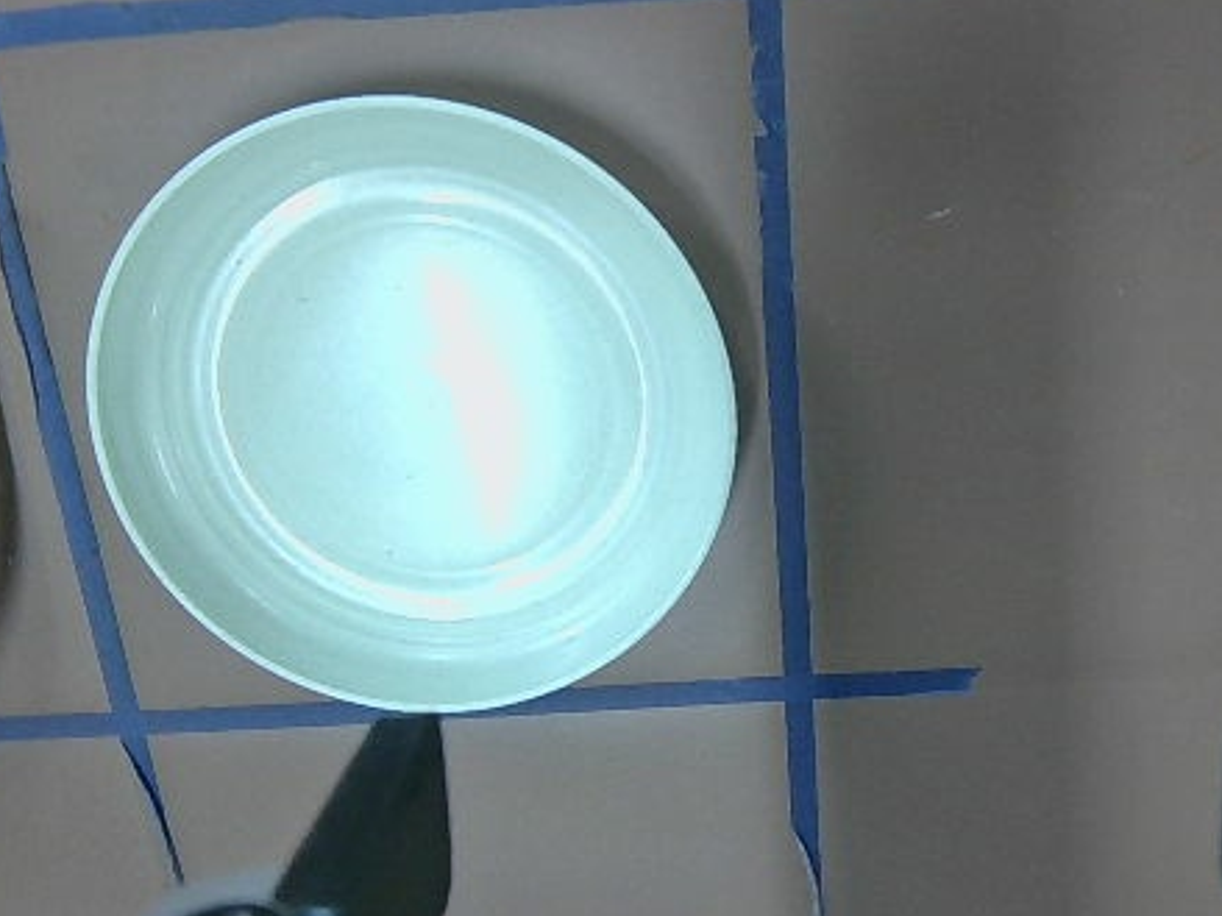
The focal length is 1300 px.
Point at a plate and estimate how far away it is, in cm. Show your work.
Pixel: (413, 405)
Endpoints: (90, 403), (733, 403)
Size in the image = 733 − 90 = 643 px
True size ≈ 19.6 cm
Depth = focal length × true size / size in the image = 1300 × 19.6 / 643 = 39.6 cm
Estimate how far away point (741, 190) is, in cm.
39.7
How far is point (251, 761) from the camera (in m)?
0.47
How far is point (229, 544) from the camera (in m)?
0.42
